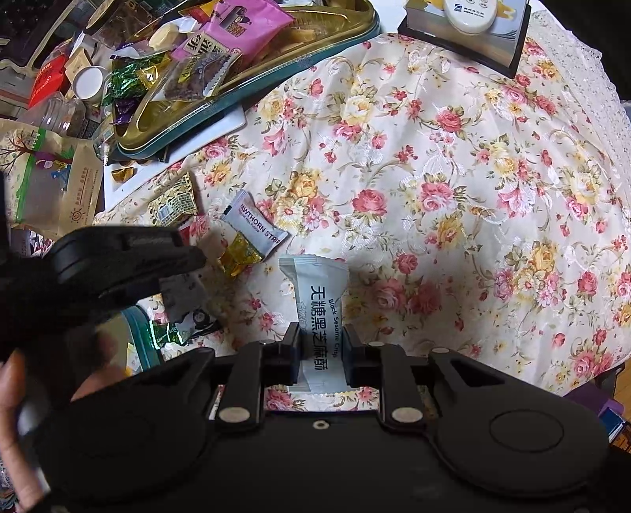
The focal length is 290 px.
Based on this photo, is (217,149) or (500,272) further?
(217,149)

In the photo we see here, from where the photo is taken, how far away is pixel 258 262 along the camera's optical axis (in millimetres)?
259

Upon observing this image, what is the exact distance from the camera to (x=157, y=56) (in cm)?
21.9

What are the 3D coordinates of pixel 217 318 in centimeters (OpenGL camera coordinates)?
(-10.1, -5.5, -26.4)

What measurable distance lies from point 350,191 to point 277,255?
3.31 inches

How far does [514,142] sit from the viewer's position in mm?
200

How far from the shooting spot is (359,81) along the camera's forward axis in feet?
0.746

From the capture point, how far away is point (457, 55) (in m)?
0.213

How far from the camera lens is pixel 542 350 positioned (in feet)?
0.635

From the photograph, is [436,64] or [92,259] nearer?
[92,259]

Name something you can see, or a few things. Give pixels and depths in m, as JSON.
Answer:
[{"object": "white black sesame crisp packet", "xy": [317, 291], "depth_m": 0.123}, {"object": "remote", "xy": [469, 31], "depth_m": 0.156}]

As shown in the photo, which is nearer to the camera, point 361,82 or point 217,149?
point 361,82

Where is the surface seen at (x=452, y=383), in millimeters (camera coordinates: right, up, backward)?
(34, -32, -67)

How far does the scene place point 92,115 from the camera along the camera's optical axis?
29.5 centimetres

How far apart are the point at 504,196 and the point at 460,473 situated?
0.230m

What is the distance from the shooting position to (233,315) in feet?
0.874

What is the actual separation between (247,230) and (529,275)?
0.248 metres

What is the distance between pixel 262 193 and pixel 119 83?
0.702 feet
